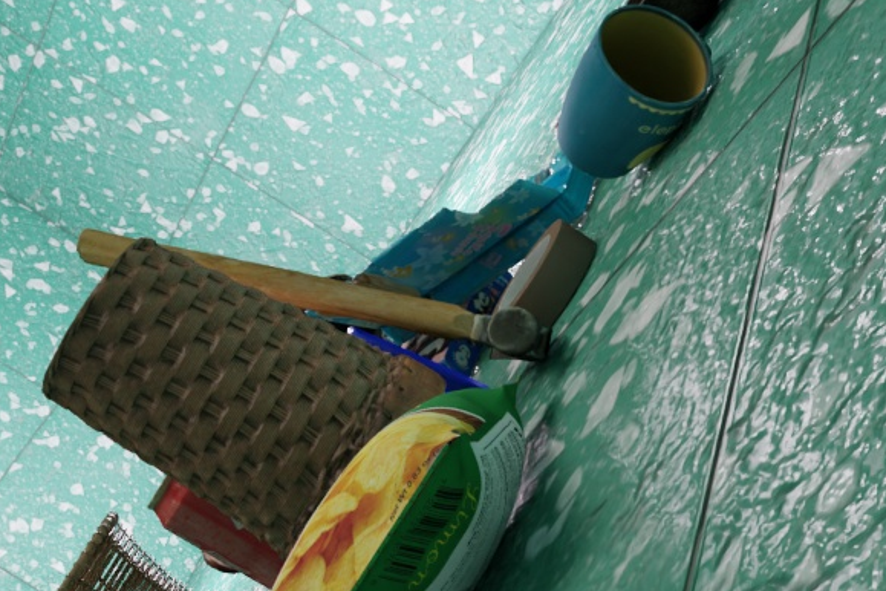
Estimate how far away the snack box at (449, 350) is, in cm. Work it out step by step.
Endpoints: (406, 348), (511, 275)
Actual size ≈ 11.3 cm
Size in pixels = sqrt((511 - 406)^2 + (348 - 275)^2) = 128 px
Focal length ≈ 1400 px
Depth = focal length * actual size / size in pixels = 1400 * 11.3 / 128 = 123.6 cm
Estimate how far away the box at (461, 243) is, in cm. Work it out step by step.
Endpoints: (355, 279), (594, 181)
Actual size ≈ 21.5 cm
Size in pixels = sqrt((594 - 355)^2 + (279 - 181)^2) = 258 px
Depth = focal length * actual size / size in pixels = 1400 * 21.5 / 258 = 116.7 cm
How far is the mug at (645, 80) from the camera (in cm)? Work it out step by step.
Endpoints: (678, 17), (587, 174)
Actual size ≈ 12.6 cm
Size in pixels = sqrt((678 - 587)^2 + (174 - 17)^2) = 181 px
Depth = focal length * actual size / size in pixels = 1400 * 12.6 / 181 = 97.5 cm
